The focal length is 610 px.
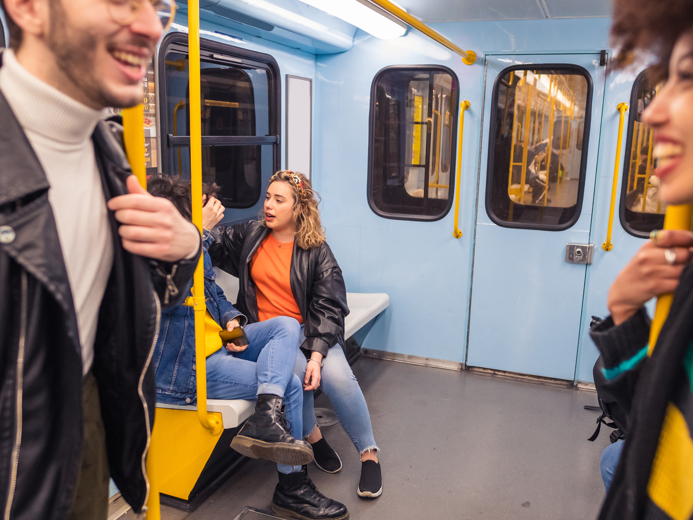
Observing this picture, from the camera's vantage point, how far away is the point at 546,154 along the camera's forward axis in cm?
476

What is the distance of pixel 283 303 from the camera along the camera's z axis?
146 inches

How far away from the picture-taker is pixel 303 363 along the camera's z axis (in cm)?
345

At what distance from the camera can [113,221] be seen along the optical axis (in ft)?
4.40

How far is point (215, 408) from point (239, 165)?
6.58 ft

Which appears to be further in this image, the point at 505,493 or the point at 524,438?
the point at 524,438

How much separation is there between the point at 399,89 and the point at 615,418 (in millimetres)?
3872

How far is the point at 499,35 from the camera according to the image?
468 cm

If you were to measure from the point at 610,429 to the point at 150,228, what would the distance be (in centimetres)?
398

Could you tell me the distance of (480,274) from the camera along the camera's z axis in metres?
5.02

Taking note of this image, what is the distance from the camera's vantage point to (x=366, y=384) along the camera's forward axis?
4.81 meters

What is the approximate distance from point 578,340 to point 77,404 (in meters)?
4.32

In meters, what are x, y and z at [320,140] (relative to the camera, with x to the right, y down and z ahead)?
(-0.23, -1.03, 5.30)

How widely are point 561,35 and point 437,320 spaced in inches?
95.4

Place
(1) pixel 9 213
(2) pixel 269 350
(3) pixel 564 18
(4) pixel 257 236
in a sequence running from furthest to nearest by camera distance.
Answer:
(3) pixel 564 18 → (4) pixel 257 236 → (2) pixel 269 350 → (1) pixel 9 213

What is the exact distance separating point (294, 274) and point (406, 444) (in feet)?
4.28

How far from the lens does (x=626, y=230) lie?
4.62 metres

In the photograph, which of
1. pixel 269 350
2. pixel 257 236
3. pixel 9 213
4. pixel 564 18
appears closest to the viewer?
pixel 9 213

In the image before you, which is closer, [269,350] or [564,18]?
[269,350]

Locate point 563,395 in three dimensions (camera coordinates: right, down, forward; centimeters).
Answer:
(170, 106, 472)

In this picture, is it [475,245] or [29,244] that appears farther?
[475,245]

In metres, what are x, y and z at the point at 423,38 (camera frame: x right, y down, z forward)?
(0.62, -1.75, 4.86)

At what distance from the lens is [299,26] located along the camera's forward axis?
4.11 meters
